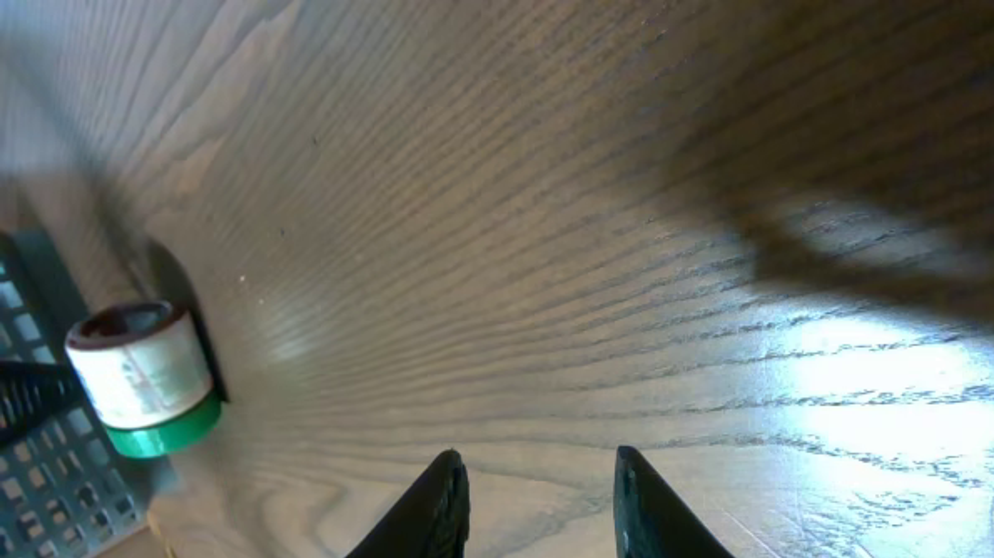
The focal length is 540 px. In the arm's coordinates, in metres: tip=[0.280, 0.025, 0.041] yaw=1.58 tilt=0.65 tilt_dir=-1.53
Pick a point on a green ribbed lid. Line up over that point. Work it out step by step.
Green ribbed lid: at (154, 441)
Spot straight below the gripper: (666, 360)
Gap right in the image: about -0.327 m
Gap up in the image: about -0.170 m
Image right, in the arm's axes = (cos(yaw), sin(yaw)) = (cos(1.58), sin(1.58)) = (-0.009, 1.000)
Image up, in the arm's axes = (-sin(yaw), cos(yaw)) = (-1.000, -0.009)
Move = gap right * image right + gap up * image up = -0.327 * (-0.009, 1.000) + (-0.170) * (-1.000, -0.009) = (0.173, -0.325) m
New position = tip + move = (0.280, 0.025) + (0.173, -0.325) = (0.453, -0.300) m
Distance to move = sqrt(0.173^2 + (-0.325)^2) = 0.368 m
Lined up to begin with (within 0.02 m)? 0.368 >= 0.02, so no
